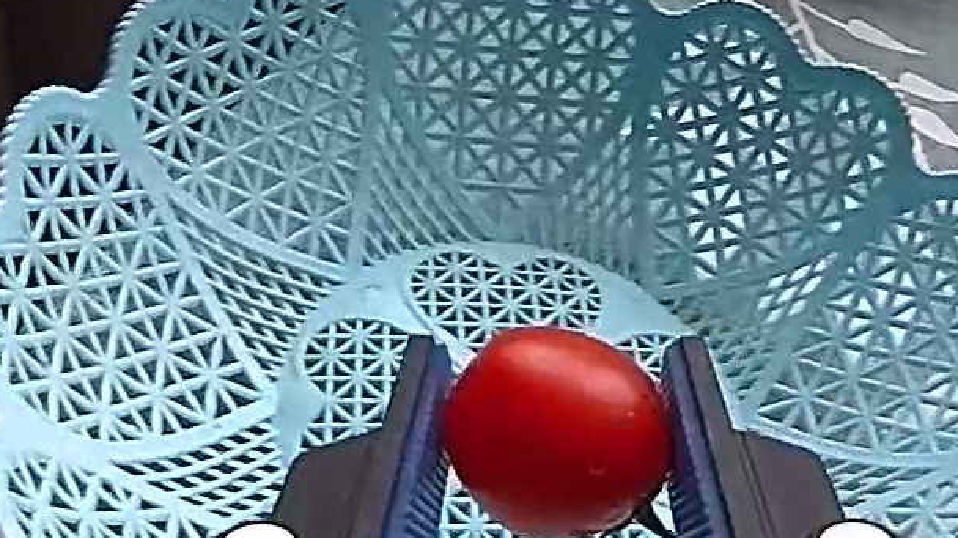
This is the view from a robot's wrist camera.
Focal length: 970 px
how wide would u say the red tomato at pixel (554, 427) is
approximately 2.5 cm

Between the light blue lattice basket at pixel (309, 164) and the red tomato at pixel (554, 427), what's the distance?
approximately 13.6 cm

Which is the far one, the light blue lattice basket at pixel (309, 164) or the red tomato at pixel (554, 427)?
the light blue lattice basket

